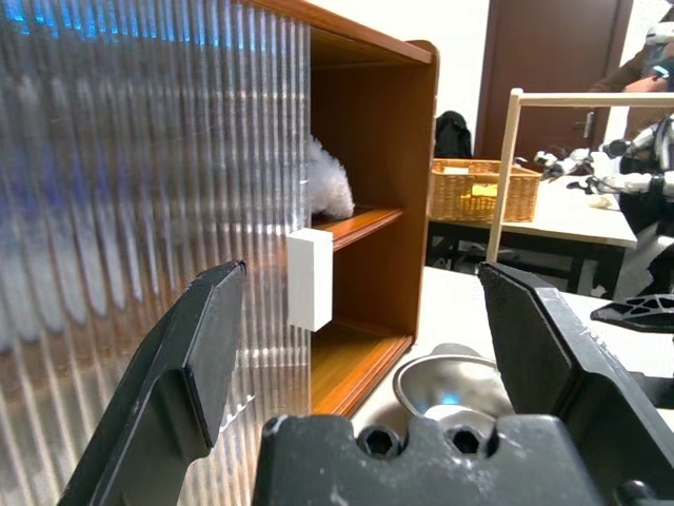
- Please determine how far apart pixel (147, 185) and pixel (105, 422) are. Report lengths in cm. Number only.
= 13.1
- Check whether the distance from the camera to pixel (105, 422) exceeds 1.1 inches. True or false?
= True
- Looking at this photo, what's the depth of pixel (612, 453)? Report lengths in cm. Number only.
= 6.7
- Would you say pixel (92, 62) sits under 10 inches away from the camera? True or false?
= True
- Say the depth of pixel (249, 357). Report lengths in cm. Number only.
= 24.6
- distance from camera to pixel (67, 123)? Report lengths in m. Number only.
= 0.143
